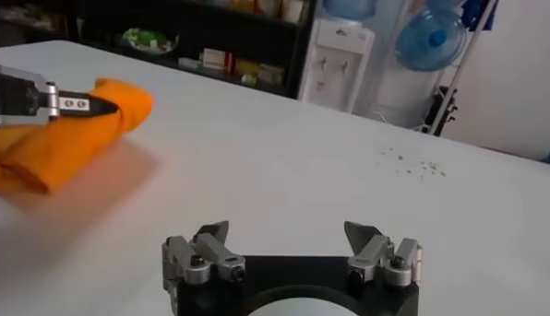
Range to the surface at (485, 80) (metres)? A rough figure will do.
1.70 metres

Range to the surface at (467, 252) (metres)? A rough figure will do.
0.36 metres

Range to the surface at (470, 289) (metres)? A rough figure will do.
0.31 metres

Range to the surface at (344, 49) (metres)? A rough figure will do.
1.46 metres

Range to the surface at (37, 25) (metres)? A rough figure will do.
2.07 metres

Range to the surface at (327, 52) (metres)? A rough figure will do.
1.49 metres

